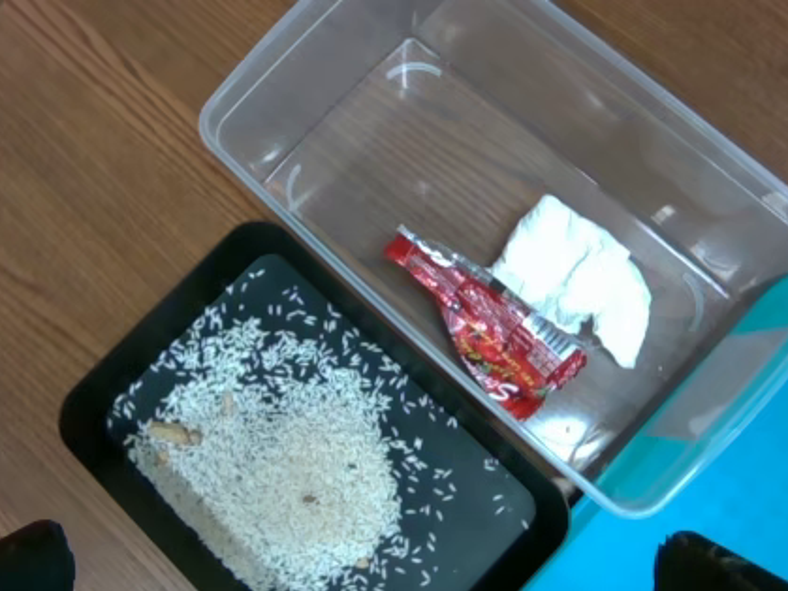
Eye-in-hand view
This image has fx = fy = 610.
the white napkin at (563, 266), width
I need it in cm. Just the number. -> 6.2
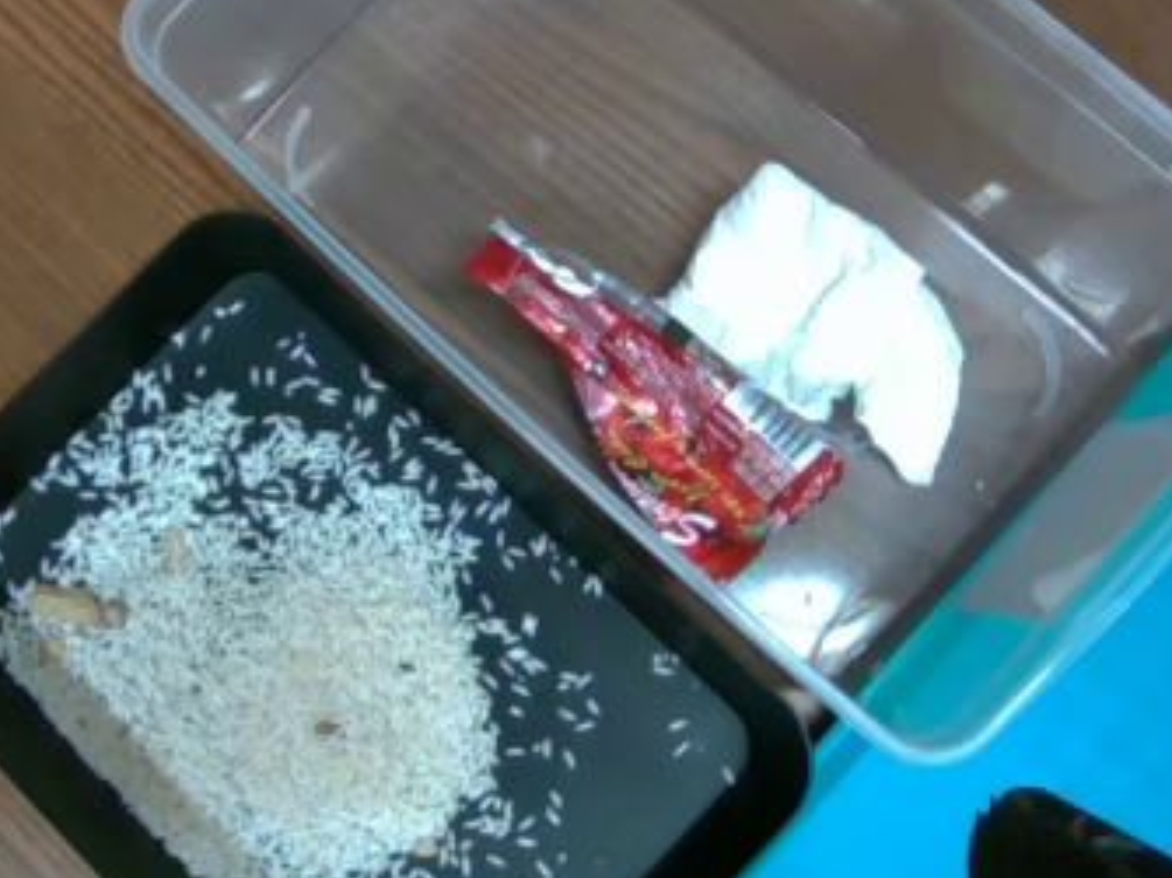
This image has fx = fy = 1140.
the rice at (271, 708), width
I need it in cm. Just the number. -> 19.0
